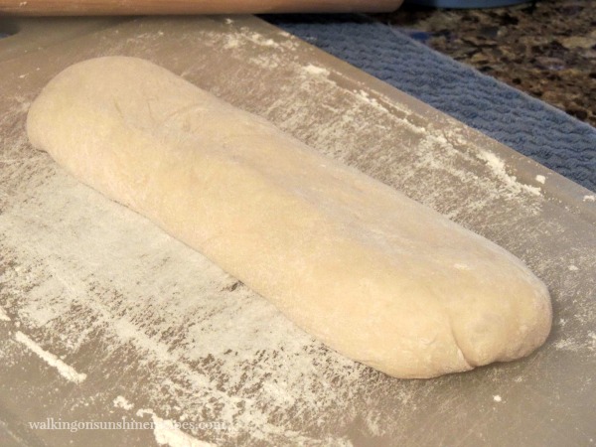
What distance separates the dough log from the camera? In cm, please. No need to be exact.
Estimated at 68 cm.
